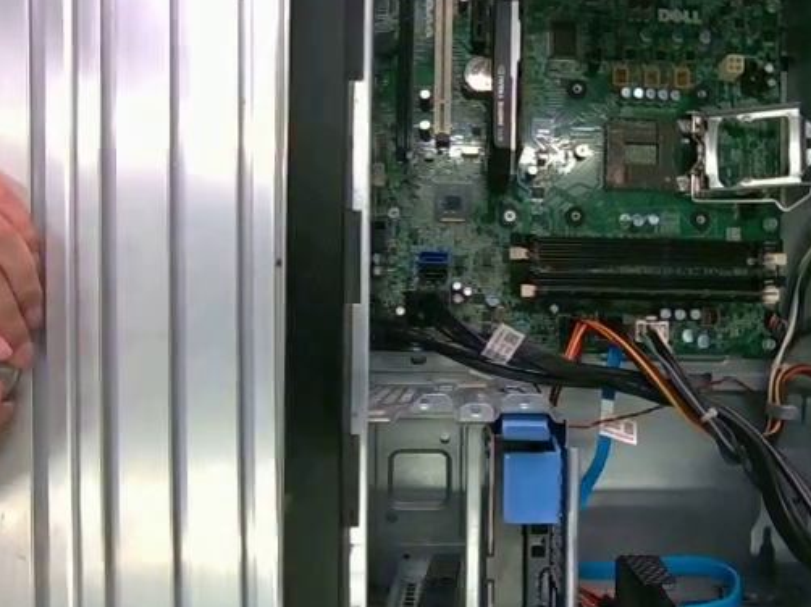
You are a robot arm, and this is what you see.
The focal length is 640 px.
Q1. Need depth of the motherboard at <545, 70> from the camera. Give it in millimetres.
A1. roughly 375 mm

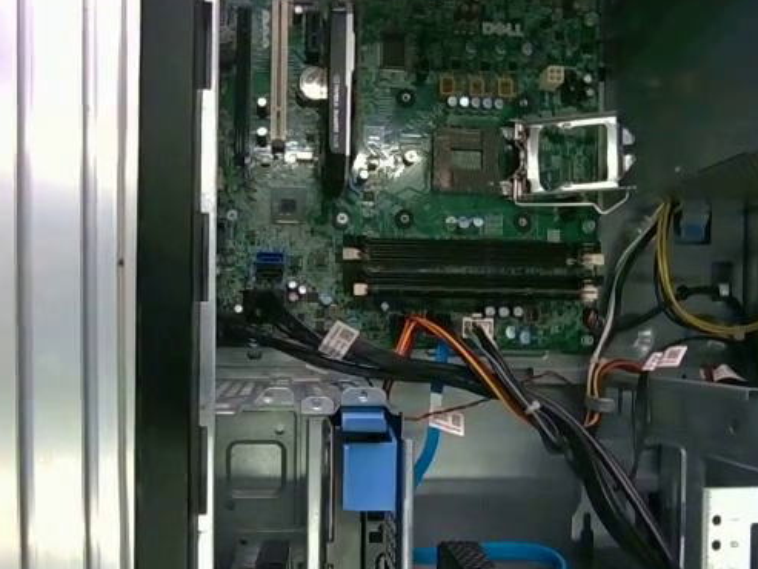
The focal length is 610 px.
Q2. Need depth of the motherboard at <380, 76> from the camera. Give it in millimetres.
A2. roughly 375 mm

